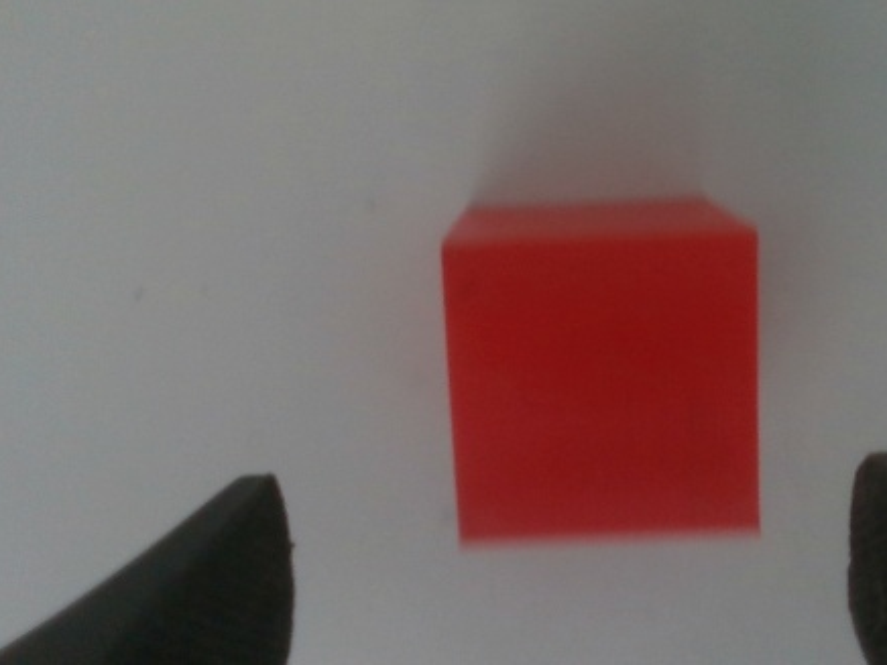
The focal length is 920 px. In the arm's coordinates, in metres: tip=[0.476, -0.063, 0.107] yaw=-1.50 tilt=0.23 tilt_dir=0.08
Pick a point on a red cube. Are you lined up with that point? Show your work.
Red cube: pixel (605, 375)
Spot straight below the gripper: (582, 460)
Offset right in the image ≈ 0.004 m
Offset up in the image ≈ 0.014 m
Image right, in the arm's axes = (cos(yaw), sin(yaw)) = (cos(-1.50), sin(-1.50)) = (0.071, -0.997)
Image up, in the arm's axes = (-sin(yaw), cos(yaw)) = (0.997, 0.071)
Move = offset right × image right + offset up × image up = 0.004 × (0.071, -0.997) + 0.014 × (0.997, 0.071) = (0.014, -0.003) m
Target = tip + move = (0.476, -0.063) + (0.014, -0.003) = (0.490, -0.066) m
Distance to move = √(0.014² + (-0.003)²) = 0.014 m
Lined up (within 0.02 m)? 0.014 < 0.02, so yes
